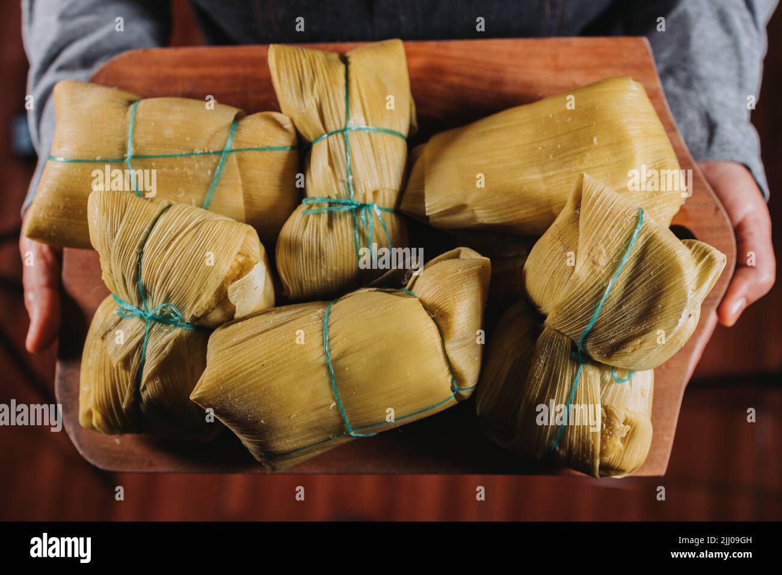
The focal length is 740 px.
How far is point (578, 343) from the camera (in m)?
0.316
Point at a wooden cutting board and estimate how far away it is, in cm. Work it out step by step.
Location: (440, 108)
Opposite edges: (60, 352), (684, 145)
Size in pixels = sqrt((684 - 60)^2 + (352 - 145)^2) = 657 px
Physical size: about 35.0 cm
Depth = focal length * physical size / size in pixels = 740 * 35.0 / 657 = 39.4 cm
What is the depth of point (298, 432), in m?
0.334
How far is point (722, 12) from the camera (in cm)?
42.3
